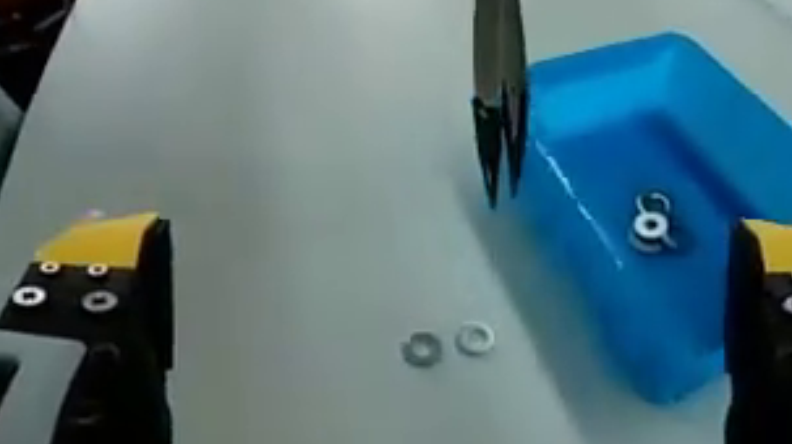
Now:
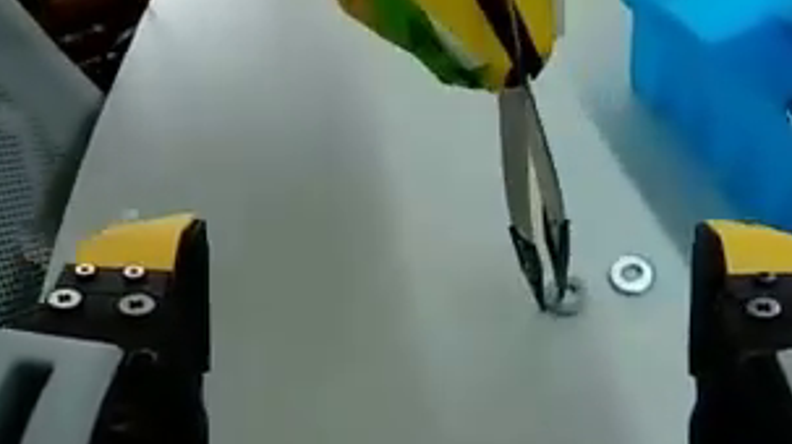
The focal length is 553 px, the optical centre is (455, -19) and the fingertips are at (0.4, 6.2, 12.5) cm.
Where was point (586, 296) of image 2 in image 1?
[443, 352]
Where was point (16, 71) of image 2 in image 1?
out of view
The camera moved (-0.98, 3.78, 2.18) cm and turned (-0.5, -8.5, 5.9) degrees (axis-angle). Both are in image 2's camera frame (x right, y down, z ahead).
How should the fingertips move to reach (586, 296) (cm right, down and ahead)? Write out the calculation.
Same point in image 1: (443, 352)
Lens distortion: too large to triangulate
Depth ≈ 15.4 cm
Right of the camera ≈ 4.3 cm
Down from the camera ≈ 10.2 cm
Offset = (right, down, depth) − fingertips = (4.3, 10.2, 15.4) − (0.4, 6.2, 12.5) = (3.9, 4.0, 2.9) cm
Between the fingers? no
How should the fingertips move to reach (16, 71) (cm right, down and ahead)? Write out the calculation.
Same point in image 1: out of view, so can't triangulate
Depth ≈ 23.2 cm
Right of the camera ≈ -24.2 cm
Down from the camera ≈ 5.0 cm
Offset = (right, down, depth) − fingertips = (-24.2, 5.0, 23.2) − (0.4, 6.2, 12.5) = (-24.6, -1.2, 10.7) cm
Between the fingers? no
